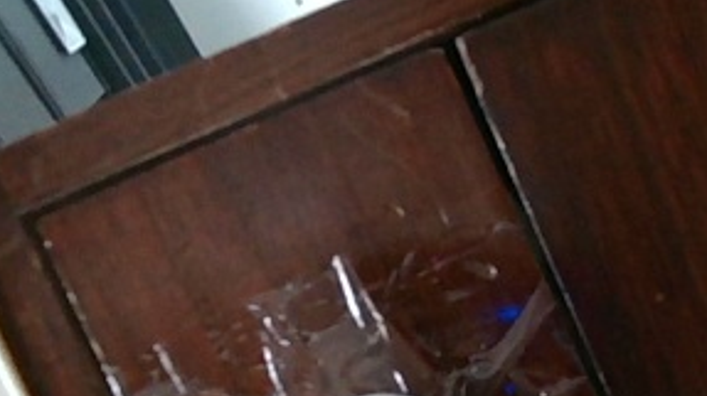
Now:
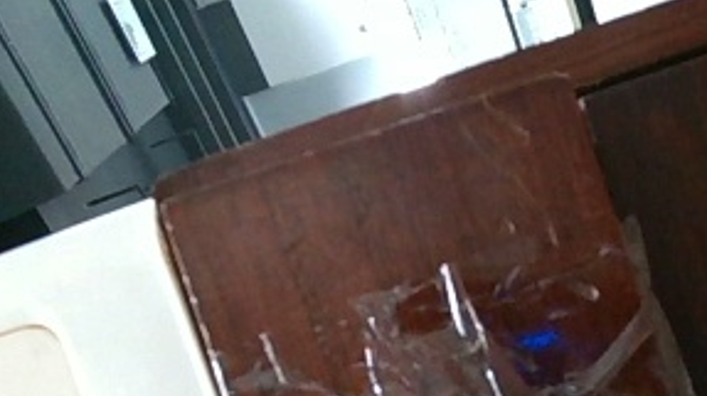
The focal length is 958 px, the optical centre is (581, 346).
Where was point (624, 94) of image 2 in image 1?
[512, 28]
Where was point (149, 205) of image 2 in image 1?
out of view
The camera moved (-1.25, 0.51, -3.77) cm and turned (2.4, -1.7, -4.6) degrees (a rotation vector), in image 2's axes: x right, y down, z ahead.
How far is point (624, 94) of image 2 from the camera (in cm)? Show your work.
Match in image 1: (512, 28)
Lens distortion: small
With the camera's turn undone = (512, 28) rotated by (-2.4, 1.7, 4.6) degrees = (565, 69)
Disparity in x = 565 - 624 = -59 px
Pixels from centre = 565 - 581 = -16 px
Depth = (focal length × move right - pixels from centre × move ahead) / disparity = (958 × (-1.25) - (-16) × (-3.77)) / (-59) = (-1197.5 - 60.32) / (-59) = -1257.82 / (-59) = 21.3 cm
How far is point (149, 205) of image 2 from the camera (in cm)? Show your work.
Match in image 1: out of view, so can't triangulate
Depth by eye ≈ 21.5 cm
